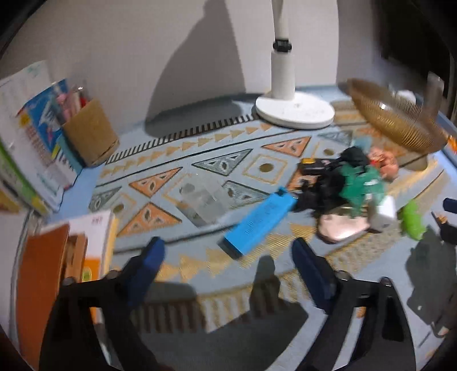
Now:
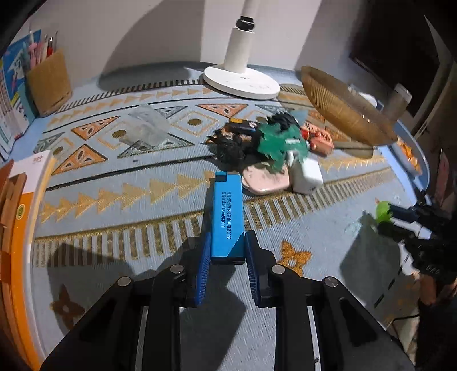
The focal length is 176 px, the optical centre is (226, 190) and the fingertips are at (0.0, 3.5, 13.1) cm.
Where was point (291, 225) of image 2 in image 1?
[373, 266]
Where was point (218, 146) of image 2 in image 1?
[301, 196]
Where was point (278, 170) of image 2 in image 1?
[358, 213]
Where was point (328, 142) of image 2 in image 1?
[393, 166]
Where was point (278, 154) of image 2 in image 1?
[358, 199]
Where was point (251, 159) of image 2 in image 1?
[328, 205]
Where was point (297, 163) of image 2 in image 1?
[373, 201]
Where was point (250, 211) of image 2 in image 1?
[338, 261]
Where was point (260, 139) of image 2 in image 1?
[342, 185]
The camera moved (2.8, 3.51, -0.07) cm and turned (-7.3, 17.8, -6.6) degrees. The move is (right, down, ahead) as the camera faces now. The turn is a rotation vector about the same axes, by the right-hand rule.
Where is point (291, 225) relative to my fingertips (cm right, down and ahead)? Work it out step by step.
Same point in image 1: (373, 266)
Lens distortion: too large to triangulate
Estimated depth ~ 15.3 cm
Right of the camera ~ 6.0 cm
Down from the camera ~ 3.3 cm
From the fingertips = (right, down, depth) - fingertips = (6.0, 3.3, 15.3) - (0.0, 3.5, 13.1) = (6.0, -0.2, 2.2) cm
Between the fingers? no
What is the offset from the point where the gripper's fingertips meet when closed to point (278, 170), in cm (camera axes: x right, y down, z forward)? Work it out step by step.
Same point in image 1: (358, 213)
Lens distortion: too large to triangulate
Estimated depth ~ 16.7 cm
Right of the camera ~ 5.1 cm
Down from the camera ~ -2.0 cm
From the fingertips = (right, down, depth) - fingertips = (5.1, -2.0, 16.7) - (0.0, 3.5, 13.1) = (5.1, -5.5, 3.6) cm
Between the fingers? no
